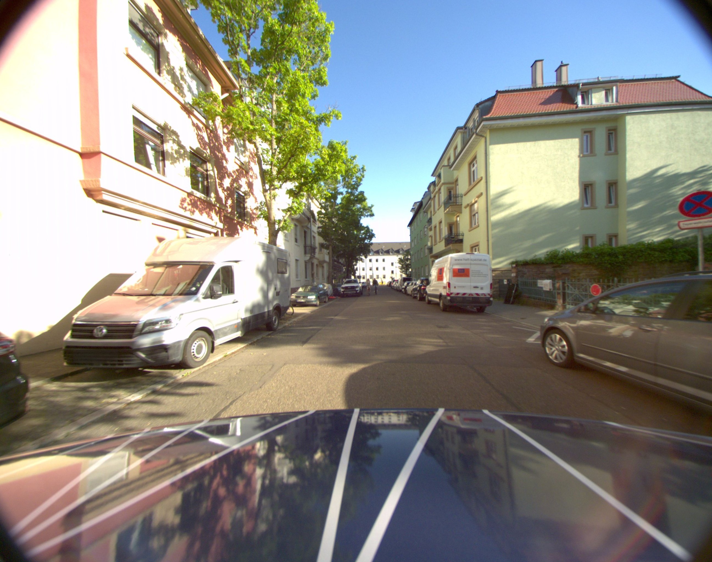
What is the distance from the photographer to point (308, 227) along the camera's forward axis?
27.7 metres

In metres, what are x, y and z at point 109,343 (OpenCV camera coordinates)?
(-4.10, 0.99, 4.13)

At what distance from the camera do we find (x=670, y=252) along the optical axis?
1194 cm

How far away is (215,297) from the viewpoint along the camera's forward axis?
17.0ft

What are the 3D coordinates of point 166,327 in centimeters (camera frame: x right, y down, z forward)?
(-319, 73, 419)

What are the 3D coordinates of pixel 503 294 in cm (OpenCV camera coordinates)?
(932, 66, 1592)

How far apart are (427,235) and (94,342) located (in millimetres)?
35970

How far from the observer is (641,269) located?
12301 mm

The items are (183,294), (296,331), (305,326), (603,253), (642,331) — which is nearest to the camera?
(642,331)

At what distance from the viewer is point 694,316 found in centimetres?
258

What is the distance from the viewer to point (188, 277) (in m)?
6.42

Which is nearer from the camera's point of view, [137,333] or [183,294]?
[137,333]

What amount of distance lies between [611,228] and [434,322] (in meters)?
15.4

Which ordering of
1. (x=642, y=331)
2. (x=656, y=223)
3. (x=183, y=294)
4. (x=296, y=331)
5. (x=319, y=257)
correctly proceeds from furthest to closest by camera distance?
(x=319, y=257) → (x=656, y=223) → (x=296, y=331) → (x=183, y=294) → (x=642, y=331)

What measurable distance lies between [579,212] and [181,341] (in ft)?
69.7

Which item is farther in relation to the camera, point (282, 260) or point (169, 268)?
point (282, 260)

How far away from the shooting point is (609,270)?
1245cm

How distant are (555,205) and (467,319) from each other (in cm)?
1183

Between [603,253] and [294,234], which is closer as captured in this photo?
[603,253]

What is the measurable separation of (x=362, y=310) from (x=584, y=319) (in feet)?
34.7

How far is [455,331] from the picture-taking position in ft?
25.4

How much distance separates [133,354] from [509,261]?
18.2m

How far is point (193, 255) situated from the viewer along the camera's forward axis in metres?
5.66
